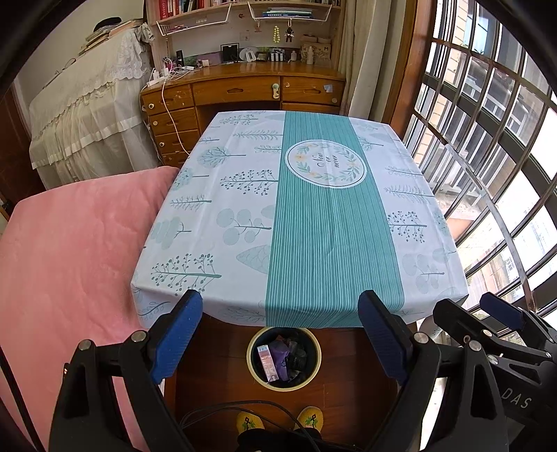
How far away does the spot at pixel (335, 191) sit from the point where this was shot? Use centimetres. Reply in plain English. The range from the camera to the spot at pixel (335, 191) is 43.8 centimetres.
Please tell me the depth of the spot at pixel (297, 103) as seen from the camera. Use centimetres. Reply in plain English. The camera depth at the spot at pixel (297, 103) is 101.2 centimetres.
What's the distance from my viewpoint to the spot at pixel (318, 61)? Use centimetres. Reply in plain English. Looking through the camera, the spot at pixel (318, 61) is about 104.9 centimetres away.
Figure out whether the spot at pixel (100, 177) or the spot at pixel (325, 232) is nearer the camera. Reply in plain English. Depth-wise, of the spot at pixel (325, 232) and the spot at pixel (100, 177), the nearer is the spot at pixel (325, 232).
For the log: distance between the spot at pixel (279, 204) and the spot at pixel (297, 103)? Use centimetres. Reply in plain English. Going straight from the spot at pixel (279, 204) to the spot at pixel (297, 103) covers 89.7 centimetres.
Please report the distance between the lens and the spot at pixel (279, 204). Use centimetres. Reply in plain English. The spot at pixel (279, 204) lies at roughly 41.3 centimetres from the camera.
